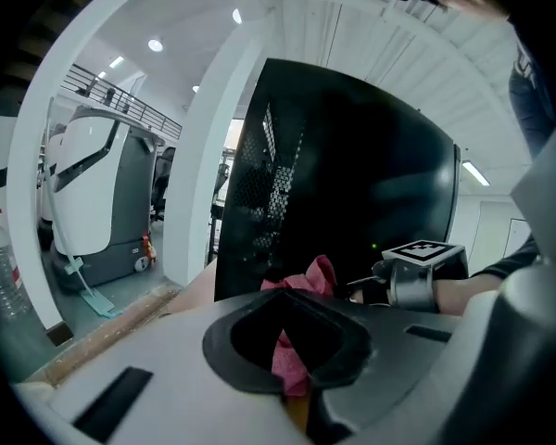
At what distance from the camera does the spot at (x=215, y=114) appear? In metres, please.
About 0.718 metres.
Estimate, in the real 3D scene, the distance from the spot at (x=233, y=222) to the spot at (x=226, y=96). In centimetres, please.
Close to 107.2 centimetres.
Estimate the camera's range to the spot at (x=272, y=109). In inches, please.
That's 5.8 inches.
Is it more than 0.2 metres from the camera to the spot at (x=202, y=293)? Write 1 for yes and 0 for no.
1
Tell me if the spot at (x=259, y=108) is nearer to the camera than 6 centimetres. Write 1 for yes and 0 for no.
0
